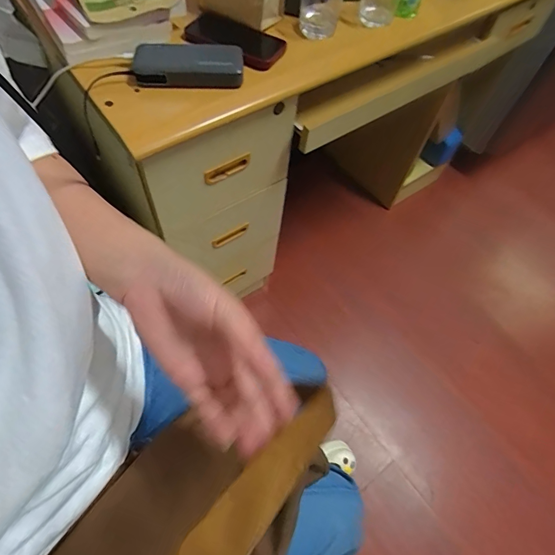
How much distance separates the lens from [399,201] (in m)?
1.545

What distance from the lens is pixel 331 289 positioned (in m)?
1.289

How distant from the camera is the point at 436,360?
124.8cm

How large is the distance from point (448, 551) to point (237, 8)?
131.2cm

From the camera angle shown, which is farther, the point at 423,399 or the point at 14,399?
the point at 423,399

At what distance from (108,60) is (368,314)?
983 mm

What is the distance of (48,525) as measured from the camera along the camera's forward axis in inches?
12.79

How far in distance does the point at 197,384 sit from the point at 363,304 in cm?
104.1

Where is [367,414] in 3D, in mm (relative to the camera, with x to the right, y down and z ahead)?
(262, 398, 1107)

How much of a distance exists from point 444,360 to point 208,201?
0.906 meters

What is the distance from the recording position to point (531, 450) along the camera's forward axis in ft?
3.685

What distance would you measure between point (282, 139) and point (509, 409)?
107.7 cm

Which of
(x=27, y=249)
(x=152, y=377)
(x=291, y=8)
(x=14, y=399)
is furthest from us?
(x=291, y=8)

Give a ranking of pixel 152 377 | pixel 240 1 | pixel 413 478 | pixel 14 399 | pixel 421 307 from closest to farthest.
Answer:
pixel 14 399, pixel 152 377, pixel 240 1, pixel 413 478, pixel 421 307

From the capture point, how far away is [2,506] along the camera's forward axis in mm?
262

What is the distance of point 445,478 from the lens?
1.048 metres

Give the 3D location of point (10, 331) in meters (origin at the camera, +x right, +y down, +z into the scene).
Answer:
(-0.172, 0.035, 0.245)

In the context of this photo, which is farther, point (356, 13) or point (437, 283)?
point (437, 283)

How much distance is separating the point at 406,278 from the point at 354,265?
7.34 inches

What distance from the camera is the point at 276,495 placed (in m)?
0.209

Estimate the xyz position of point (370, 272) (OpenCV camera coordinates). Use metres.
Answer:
(0.329, -0.016, 1.346)

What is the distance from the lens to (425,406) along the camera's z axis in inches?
45.93
